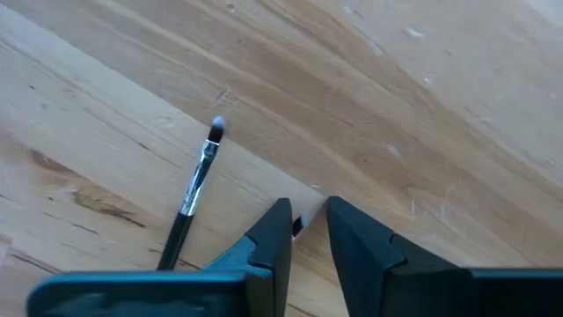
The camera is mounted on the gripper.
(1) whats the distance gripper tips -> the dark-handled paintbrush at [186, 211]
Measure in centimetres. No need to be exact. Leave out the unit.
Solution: 5
